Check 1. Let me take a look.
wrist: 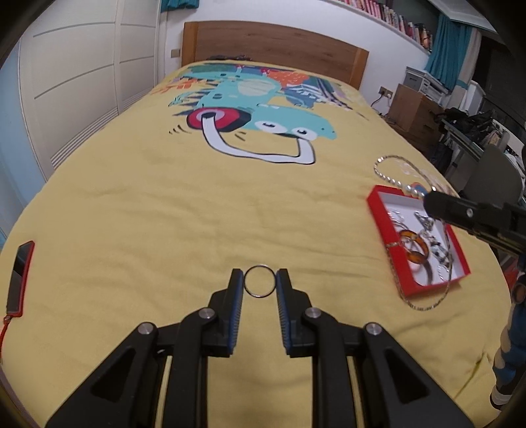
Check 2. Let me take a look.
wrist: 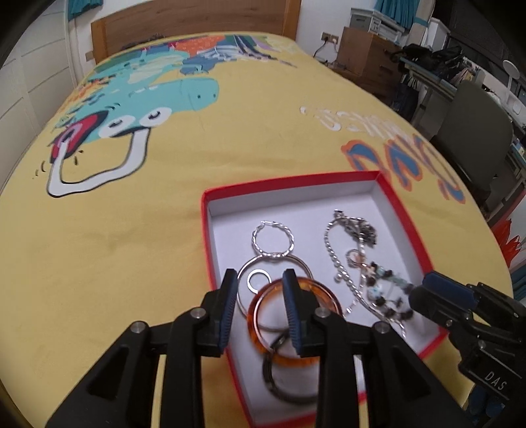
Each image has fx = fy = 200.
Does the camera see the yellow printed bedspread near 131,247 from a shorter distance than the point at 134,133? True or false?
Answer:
True.
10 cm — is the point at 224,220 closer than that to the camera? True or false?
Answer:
False.
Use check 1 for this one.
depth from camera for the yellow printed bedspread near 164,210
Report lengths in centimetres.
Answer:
27.6
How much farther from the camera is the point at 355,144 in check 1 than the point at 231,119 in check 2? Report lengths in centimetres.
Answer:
21.9
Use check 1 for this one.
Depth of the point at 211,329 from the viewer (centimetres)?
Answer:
7.1
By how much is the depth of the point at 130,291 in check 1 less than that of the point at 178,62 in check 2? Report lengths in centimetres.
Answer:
41.6
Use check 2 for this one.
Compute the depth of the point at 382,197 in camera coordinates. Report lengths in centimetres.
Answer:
21.0
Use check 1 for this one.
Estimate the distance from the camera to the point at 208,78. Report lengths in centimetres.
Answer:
93.7
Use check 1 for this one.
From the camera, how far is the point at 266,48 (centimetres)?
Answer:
117.5
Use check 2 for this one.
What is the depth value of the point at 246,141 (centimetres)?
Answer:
26.6
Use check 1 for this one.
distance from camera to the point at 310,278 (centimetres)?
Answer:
24.0
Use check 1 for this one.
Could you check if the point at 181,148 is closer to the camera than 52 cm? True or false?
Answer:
True.
